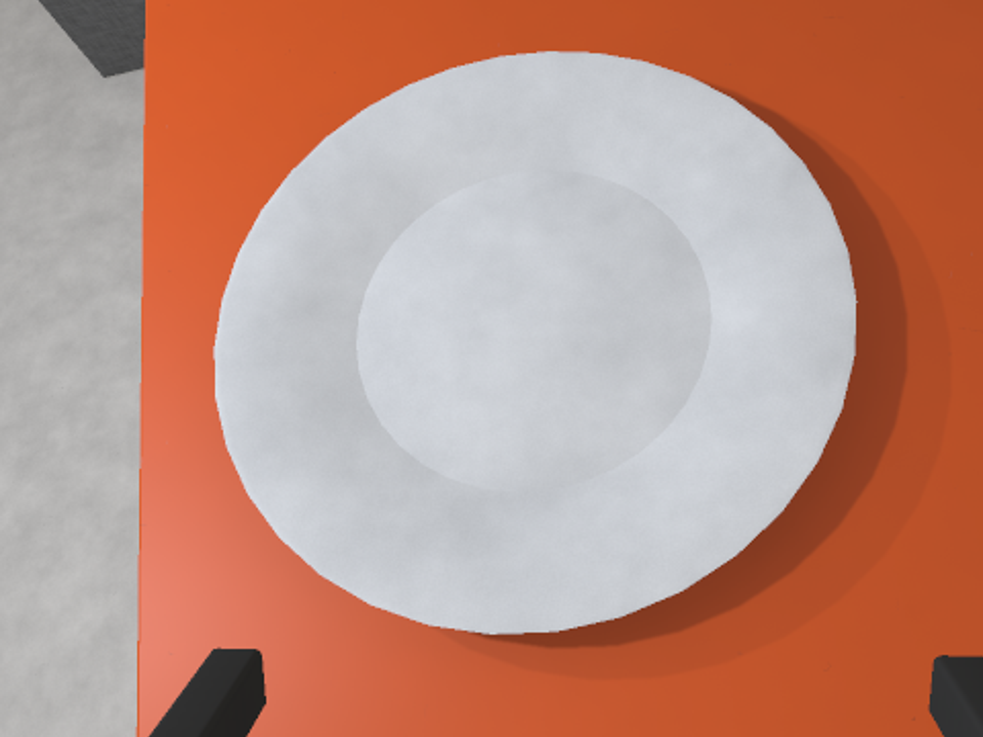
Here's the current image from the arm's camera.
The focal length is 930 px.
need to line up on the point at (635, 152), how much each way
Right: 1.8 cm, then up: 6.6 cm.
Before approaching the point at (390, 177), how far must I move horizontally and vertically to be lined up?
Left: 9.7 cm, then up: 5.4 cm.
Determine how far the end effector tips are from the plate @ (535, 342).
About 27.1 cm.
